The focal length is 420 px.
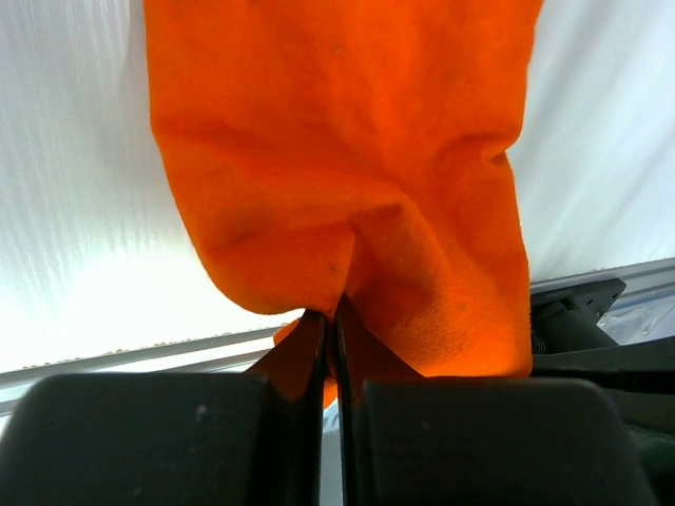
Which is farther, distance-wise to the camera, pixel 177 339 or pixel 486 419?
pixel 177 339

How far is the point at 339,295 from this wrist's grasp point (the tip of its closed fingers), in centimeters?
2.4

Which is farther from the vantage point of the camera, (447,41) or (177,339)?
(177,339)

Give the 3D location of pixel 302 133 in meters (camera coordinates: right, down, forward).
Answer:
(-0.012, -0.041, 0.139)

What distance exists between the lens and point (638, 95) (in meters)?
0.230

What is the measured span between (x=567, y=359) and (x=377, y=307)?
7.1 cm

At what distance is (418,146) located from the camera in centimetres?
15.7

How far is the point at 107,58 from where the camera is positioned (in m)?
0.118

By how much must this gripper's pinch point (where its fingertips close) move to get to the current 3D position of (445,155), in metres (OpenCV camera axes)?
(0.044, -0.057, 0.009)

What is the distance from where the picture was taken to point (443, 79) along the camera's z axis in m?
0.151

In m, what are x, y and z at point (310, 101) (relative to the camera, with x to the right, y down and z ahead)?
(-0.009, -0.051, 0.136)

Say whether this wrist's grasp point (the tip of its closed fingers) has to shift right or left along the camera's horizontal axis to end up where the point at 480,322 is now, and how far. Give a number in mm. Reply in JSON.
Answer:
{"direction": "right", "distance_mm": 50}

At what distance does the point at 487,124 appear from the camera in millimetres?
158

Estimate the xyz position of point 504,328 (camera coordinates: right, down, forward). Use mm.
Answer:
(55, 24, 138)

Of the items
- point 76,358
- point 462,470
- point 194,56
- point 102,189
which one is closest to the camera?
point 462,470

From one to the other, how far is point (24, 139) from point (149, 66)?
4.5 cm

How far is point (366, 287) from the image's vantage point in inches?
5.43

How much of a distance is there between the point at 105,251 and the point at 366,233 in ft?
0.325

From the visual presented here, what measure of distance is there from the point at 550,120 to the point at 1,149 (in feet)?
0.758

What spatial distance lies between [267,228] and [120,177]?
57 mm

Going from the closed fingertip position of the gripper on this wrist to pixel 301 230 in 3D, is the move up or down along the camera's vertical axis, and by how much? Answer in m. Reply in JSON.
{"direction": "up", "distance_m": 0.026}

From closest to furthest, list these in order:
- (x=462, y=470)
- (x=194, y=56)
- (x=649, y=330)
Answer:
1. (x=462, y=470)
2. (x=194, y=56)
3. (x=649, y=330)

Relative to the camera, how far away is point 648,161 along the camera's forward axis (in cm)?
27.9

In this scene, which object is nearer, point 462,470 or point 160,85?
point 462,470

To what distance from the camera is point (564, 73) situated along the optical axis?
0.196 meters

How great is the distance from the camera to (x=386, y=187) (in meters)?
0.136

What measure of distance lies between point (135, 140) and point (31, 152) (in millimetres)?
30
